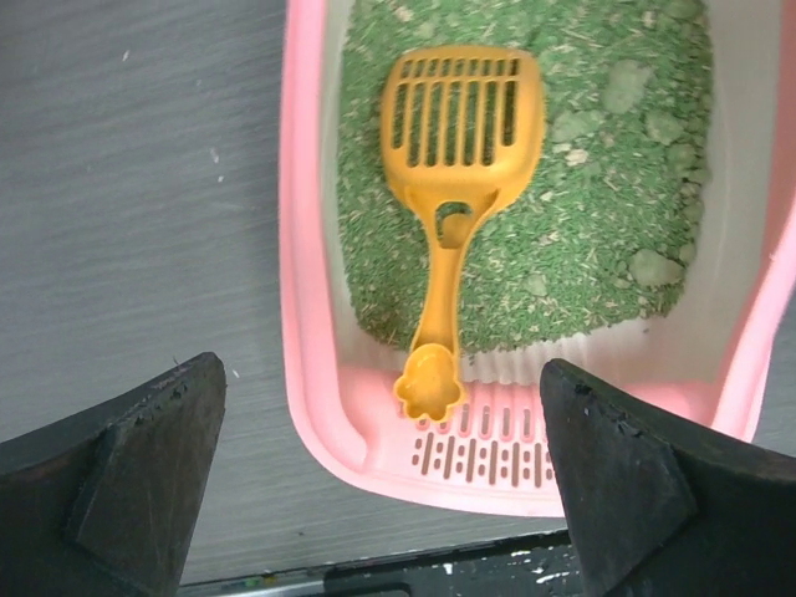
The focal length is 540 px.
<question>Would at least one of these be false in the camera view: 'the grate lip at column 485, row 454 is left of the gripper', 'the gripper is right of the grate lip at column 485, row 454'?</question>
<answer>Yes.</answer>
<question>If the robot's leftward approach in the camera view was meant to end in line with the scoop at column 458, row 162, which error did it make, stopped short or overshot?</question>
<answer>Overshot.</answer>
